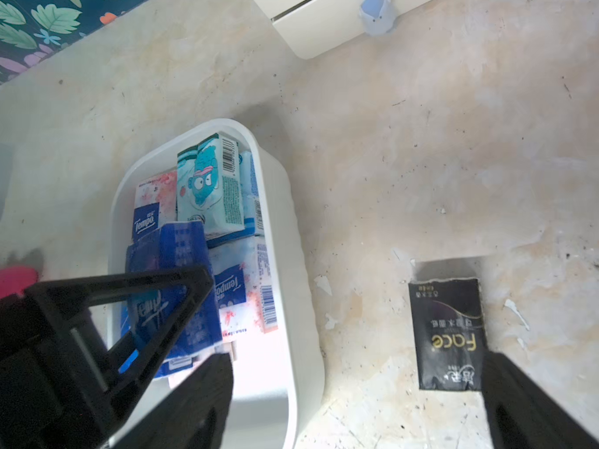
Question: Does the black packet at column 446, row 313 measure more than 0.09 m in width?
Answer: No

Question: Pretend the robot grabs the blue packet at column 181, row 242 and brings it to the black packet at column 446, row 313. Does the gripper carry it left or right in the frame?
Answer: Right

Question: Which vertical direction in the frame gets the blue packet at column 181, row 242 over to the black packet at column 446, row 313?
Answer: Down

